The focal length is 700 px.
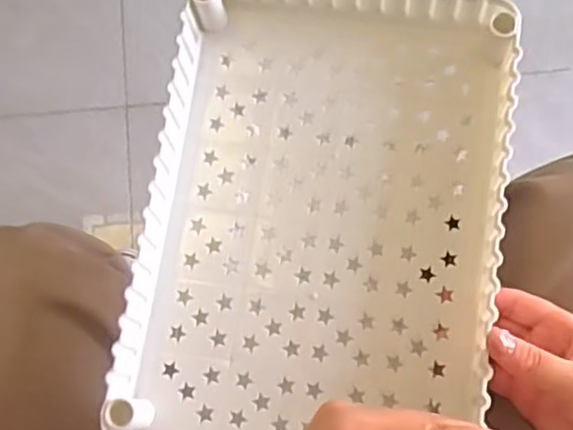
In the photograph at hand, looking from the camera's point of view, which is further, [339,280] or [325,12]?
[325,12]

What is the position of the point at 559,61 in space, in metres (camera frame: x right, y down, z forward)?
(0.413, -0.229, 1.055)

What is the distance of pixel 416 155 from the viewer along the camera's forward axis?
1.391 feet

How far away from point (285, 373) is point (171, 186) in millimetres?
133

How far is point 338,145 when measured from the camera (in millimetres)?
431

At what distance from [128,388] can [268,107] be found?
0.613ft

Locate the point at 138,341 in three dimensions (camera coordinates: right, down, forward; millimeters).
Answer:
(-84, 73, 403)

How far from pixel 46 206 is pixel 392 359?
720mm

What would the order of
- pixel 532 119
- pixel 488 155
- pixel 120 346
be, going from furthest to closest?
1. pixel 532 119
2. pixel 488 155
3. pixel 120 346

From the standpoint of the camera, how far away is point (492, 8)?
420mm

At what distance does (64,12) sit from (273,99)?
0.724 m

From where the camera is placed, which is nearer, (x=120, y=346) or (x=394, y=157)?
(x=120, y=346)

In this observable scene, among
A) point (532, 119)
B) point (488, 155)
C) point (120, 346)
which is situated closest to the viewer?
point (120, 346)

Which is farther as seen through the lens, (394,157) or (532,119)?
(532,119)

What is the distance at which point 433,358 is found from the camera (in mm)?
387

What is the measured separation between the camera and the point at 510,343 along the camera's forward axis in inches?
13.72

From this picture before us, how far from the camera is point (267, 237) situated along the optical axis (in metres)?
0.418

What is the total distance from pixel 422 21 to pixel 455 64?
1.35 inches

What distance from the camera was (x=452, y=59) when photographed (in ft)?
1.428

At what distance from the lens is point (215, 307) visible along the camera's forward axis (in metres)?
0.408

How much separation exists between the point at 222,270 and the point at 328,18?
0.172 metres

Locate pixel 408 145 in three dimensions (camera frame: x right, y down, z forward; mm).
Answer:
(75, -41, 426)

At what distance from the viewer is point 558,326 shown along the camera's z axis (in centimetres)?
38.0
